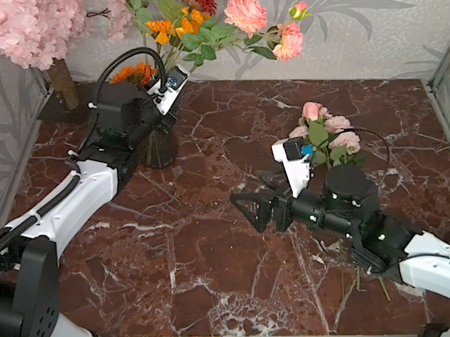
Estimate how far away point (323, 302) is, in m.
0.838
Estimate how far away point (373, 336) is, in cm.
80.9
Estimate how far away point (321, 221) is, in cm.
64.4
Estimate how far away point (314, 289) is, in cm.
85.4
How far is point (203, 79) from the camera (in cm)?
124.8
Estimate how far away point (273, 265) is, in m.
0.889
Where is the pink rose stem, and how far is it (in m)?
(311, 110), 1.047 m
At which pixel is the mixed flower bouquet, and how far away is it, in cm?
(186, 28), 80.8 cm
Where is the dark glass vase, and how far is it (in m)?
(158, 150), 1.007 m
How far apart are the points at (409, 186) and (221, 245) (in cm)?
48.7
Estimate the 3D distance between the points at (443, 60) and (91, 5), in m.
0.997
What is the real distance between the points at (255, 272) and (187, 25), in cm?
53.3
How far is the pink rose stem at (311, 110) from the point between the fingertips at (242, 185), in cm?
39.5
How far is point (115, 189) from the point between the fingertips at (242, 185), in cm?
22.4
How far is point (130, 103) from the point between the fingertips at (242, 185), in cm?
24.5
